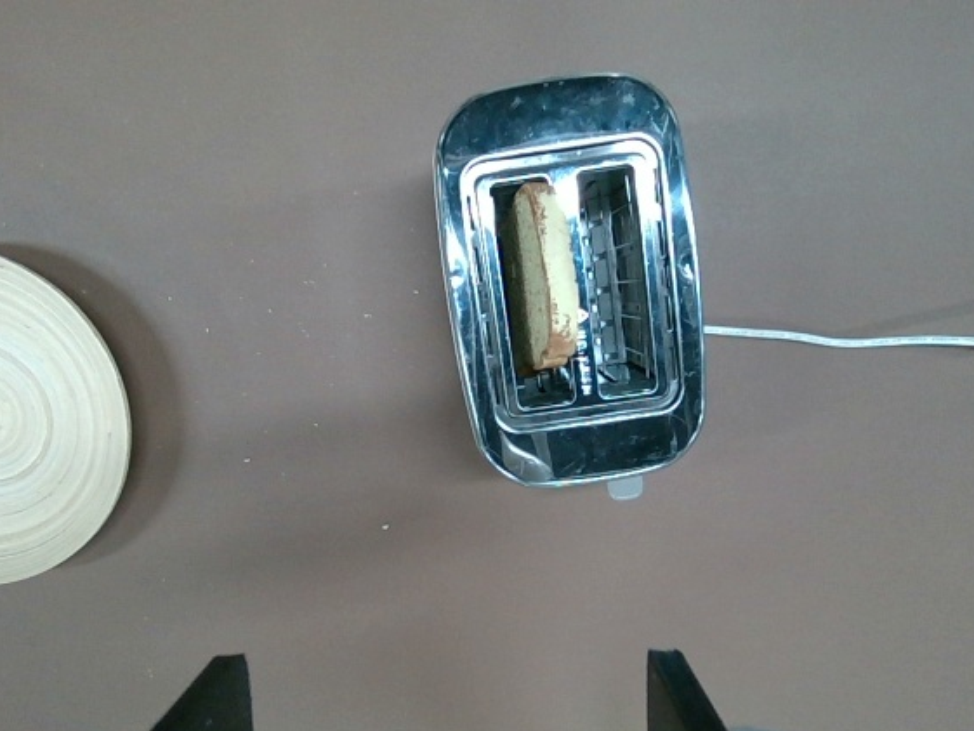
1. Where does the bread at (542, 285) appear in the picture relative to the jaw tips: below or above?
above
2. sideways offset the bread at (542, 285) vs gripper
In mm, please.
41 mm to the right
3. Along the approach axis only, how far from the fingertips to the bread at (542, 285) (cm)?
23.0 cm
